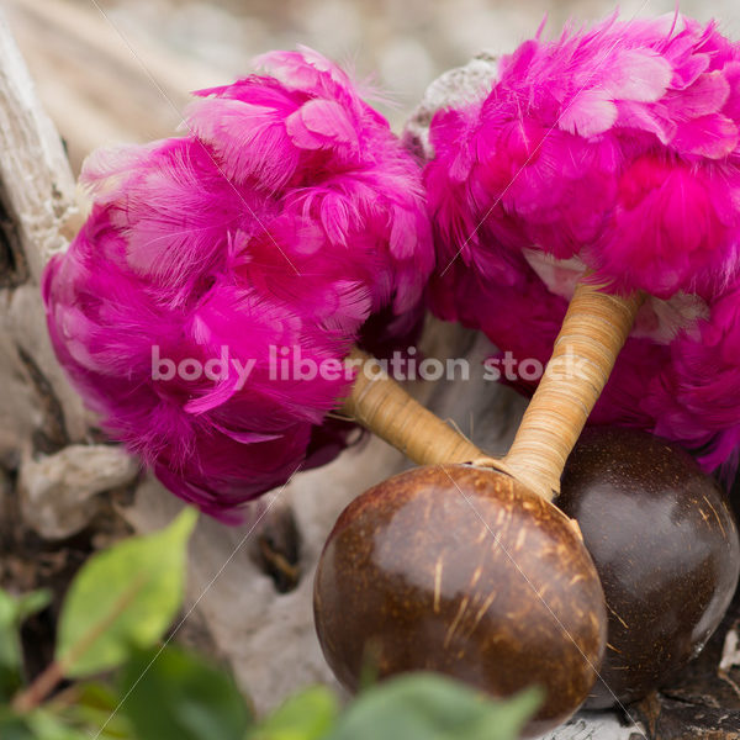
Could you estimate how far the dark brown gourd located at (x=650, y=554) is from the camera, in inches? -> around 19.5 inches
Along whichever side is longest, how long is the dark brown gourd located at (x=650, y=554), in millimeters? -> around 101 millimeters
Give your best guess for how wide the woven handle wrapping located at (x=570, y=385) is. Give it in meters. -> around 0.024 meters
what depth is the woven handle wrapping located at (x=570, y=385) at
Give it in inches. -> around 20.0 inches
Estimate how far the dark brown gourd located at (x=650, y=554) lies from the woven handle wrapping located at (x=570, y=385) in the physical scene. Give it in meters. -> around 0.074 meters
